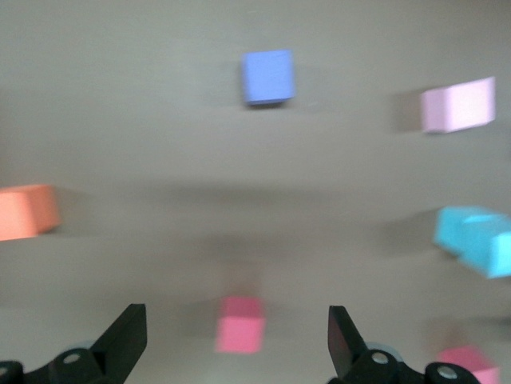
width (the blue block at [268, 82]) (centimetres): 6
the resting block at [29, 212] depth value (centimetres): 41
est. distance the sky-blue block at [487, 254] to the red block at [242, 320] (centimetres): 36
